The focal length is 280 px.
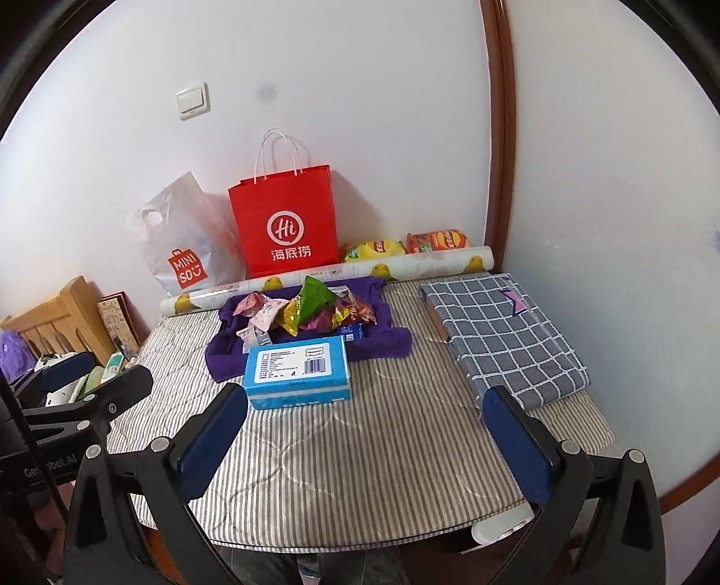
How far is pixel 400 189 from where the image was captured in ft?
2.269

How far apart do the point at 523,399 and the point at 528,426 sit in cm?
33.5

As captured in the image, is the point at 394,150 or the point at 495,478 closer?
the point at 495,478

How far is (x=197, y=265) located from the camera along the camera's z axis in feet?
1.888

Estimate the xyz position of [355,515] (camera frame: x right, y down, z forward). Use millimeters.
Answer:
(-12, 249, 261)

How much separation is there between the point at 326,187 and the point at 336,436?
1.579ft

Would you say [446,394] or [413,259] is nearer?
[446,394]

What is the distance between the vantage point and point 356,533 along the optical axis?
0.241 m

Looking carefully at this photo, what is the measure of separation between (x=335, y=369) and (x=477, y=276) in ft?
1.323

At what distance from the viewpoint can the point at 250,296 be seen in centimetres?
52.6

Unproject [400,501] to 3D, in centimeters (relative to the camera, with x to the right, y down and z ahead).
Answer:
(4.3, 23.7, 27.3)

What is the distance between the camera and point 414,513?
25.9 cm

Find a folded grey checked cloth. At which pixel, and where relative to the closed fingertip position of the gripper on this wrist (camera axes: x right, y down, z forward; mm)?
(500,335), offset (243, 18, 328)

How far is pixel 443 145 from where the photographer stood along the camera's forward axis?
2.060 ft

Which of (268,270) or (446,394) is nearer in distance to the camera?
(446,394)

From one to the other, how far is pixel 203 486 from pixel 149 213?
2.073ft

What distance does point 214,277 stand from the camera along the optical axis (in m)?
0.602

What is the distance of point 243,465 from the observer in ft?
1.023
